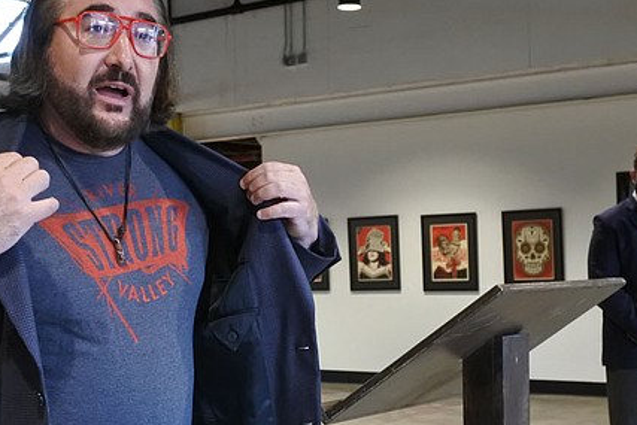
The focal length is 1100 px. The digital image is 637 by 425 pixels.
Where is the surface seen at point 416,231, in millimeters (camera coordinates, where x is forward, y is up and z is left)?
(11548, -205, -1033)

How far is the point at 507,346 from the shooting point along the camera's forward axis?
222cm

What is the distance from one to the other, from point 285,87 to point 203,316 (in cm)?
1037

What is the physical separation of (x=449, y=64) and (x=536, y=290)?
9.08 metres

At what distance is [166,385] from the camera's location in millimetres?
1575

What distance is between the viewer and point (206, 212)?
1.79 m

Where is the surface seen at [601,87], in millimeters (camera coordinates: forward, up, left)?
(10414, 1174, -2663)

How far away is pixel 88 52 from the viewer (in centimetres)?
160

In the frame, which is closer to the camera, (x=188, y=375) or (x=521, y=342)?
(x=188, y=375)

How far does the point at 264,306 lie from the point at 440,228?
973 cm

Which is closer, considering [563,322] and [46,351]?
[46,351]

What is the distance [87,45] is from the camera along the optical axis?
160cm

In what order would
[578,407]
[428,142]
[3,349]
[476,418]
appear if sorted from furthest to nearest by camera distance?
[428,142], [578,407], [476,418], [3,349]

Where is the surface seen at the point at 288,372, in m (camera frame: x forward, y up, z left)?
(1.74, -0.25, 0.05)

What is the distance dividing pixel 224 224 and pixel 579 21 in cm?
893

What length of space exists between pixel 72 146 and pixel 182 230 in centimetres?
21

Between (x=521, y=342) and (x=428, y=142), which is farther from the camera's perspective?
(x=428, y=142)

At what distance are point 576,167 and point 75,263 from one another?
942 centimetres

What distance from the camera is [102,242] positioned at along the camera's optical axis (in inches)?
61.9

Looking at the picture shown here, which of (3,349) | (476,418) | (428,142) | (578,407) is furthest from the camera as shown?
(428,142)

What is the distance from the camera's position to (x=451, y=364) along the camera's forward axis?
2172mm

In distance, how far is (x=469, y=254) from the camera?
1113 centimetres

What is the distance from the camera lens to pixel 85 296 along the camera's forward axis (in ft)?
4.97
